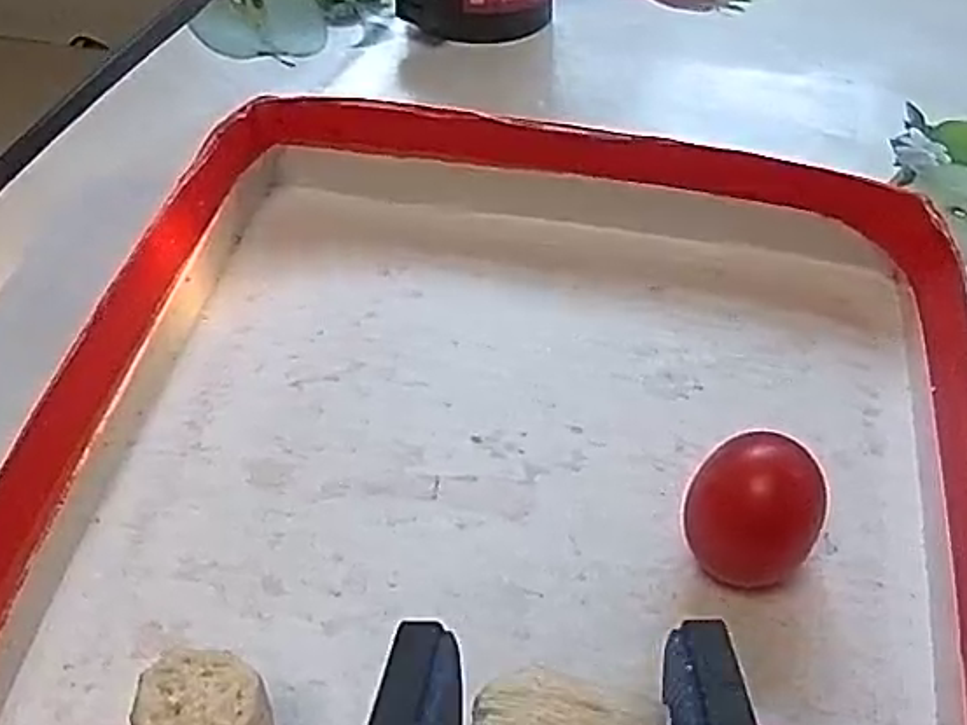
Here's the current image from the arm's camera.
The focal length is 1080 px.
> What's the actual width across the red tomato at (751, 510)? [centimetres]
about 2.9 cm
